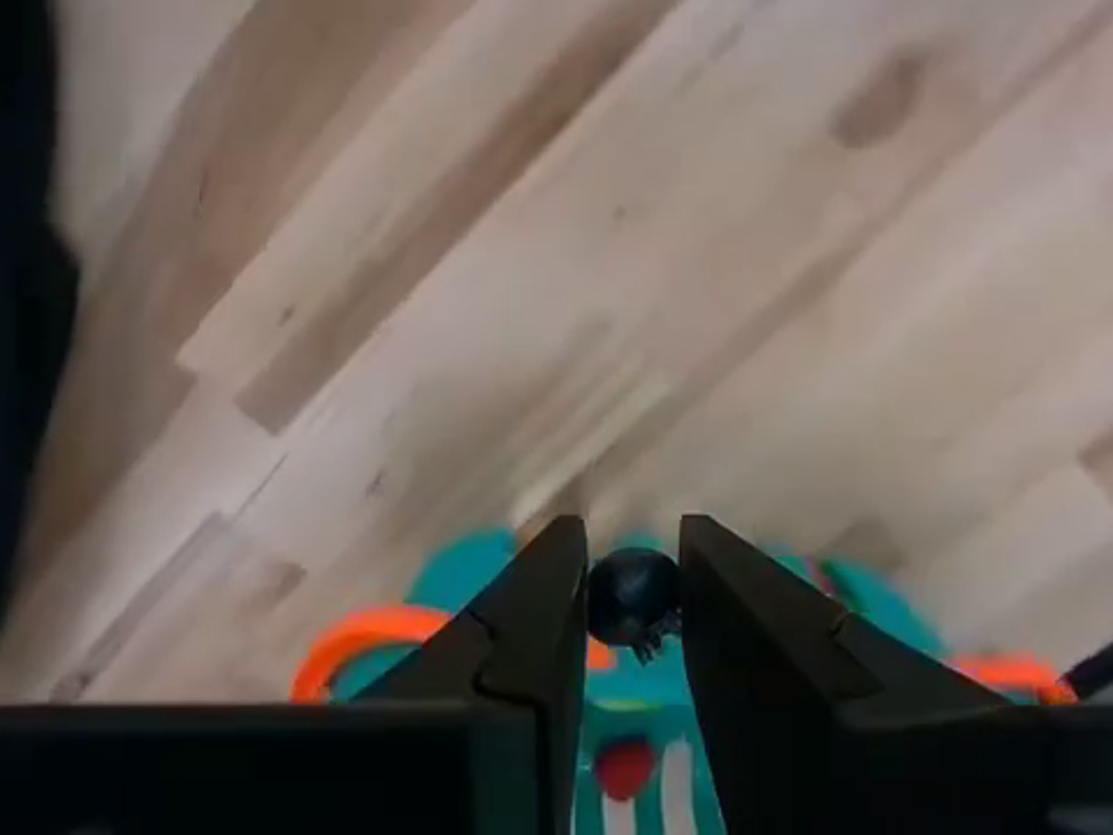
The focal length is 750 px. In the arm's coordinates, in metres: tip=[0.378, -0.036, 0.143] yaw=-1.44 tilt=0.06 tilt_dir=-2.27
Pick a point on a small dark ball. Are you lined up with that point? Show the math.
Small dark ball: pixel (634, 576)
Going straight down, the gripper lands at: (588, 303)
Offset right in the image ≈ -0.001 m
Offset up in the image ≈ -0.003 m
Image right, in the arm's axes = (cos(yaw), sin(yaw)) = (cos(-1.44), sin(-1.44)) = (0.130, -0.991)
Image up, in the arm's axes = (-sin(yaw), cos(yaw)) = (0.991, 0.130)
Move = offset right · image right + offset up · image up = -0.001 · (0.130, -0.991) + (-0.003) · (0.991, 0.130) = (-0.003, 0.001) m
Goal = tip + move = (0.378, -0.036) + (-0.003, 0.001) = (0.375, -0.035) m
Distance to move = √((-0.003)² + 0.001²) = 0.003 m
Lined up (within 0.02 m)? 0.003 < 0.02, so yes
